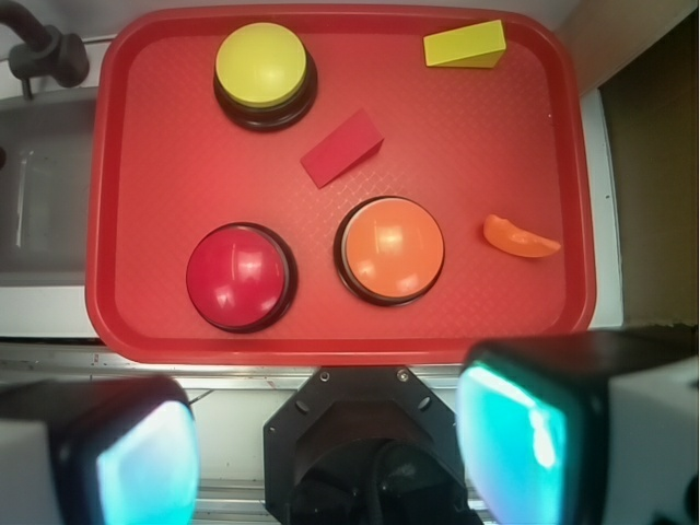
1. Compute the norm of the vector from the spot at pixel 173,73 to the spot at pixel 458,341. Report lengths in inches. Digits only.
13.2
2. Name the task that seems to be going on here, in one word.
Sorting
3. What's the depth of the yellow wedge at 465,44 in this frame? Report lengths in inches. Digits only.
11.6
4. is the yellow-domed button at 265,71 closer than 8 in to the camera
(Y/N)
N
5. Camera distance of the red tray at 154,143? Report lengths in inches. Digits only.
12.0
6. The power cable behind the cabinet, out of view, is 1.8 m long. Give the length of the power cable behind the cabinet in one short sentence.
The power cable behind the cabinet is 1.8 m long.
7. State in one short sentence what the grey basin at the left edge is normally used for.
It is a sink, normally used for washing things.
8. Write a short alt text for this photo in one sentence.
Three domed buttons, two wedge blocks and a small curved orange object lie on a red tray beneath a robotic gripper.
